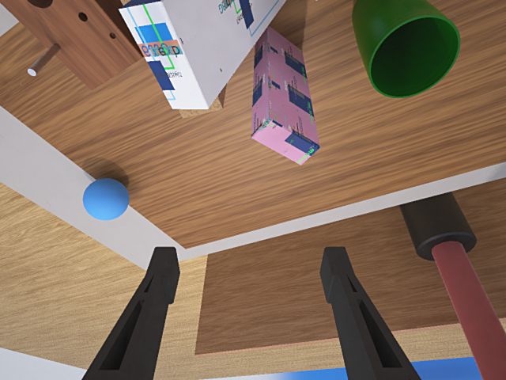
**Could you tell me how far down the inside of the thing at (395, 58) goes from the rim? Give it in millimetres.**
84

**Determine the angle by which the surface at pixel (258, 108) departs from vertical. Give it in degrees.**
0

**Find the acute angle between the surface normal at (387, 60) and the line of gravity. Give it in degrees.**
86

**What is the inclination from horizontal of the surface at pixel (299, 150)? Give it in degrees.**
0

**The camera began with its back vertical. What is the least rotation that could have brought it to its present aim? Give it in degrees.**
41

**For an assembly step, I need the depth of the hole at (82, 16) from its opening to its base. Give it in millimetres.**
9

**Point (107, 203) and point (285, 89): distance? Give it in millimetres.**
285

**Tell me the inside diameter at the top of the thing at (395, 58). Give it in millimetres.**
53

